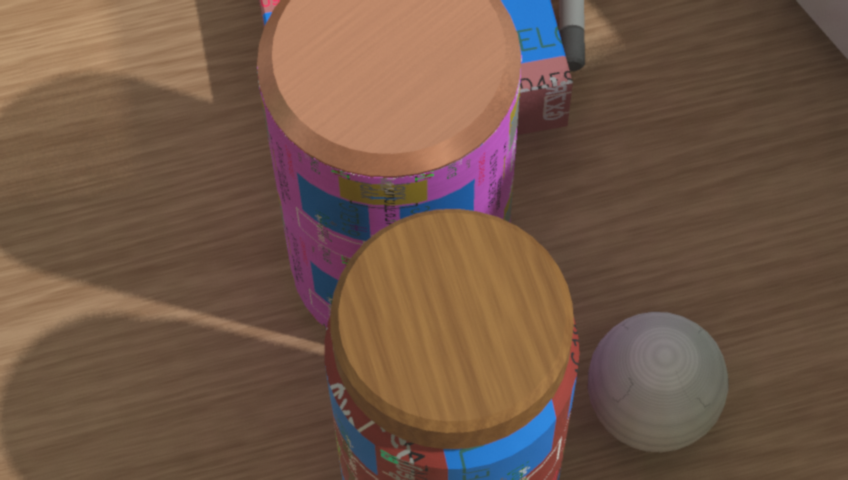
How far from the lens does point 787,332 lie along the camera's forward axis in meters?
0.57

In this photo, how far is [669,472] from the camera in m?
0.55

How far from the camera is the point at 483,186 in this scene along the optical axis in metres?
0.48

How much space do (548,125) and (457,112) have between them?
13.7cm

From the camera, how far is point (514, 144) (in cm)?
49.7

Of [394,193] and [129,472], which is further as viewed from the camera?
[129,472]

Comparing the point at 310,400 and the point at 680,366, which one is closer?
the point at 680,366

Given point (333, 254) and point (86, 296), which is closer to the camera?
point (333, 254)

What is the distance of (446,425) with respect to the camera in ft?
1.38

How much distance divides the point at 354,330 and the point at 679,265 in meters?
0.17

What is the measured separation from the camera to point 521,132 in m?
0.59

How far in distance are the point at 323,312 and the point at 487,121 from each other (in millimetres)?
113

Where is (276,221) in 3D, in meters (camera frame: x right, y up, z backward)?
(-0.046, 0.006, -0.584)

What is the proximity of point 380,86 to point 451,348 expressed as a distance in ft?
0.24

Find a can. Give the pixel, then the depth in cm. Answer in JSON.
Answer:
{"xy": [384, 121], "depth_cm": 45.9}

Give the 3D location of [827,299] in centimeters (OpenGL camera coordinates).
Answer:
(12.2, -1.8, -57.1)

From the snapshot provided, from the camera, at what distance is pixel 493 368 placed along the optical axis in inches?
16.79

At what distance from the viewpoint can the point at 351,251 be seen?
0.50 metres
